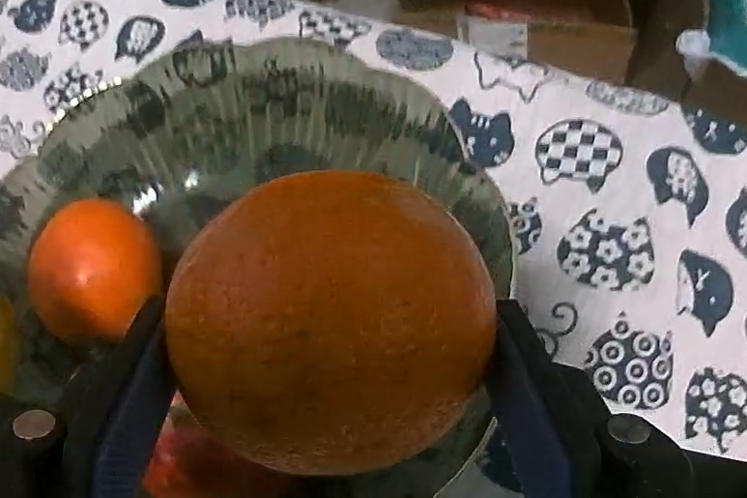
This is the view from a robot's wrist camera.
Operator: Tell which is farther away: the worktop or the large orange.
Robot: the worktop
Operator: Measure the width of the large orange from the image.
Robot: 0.058 m
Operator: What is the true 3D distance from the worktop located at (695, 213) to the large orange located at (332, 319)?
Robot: 0.215 m
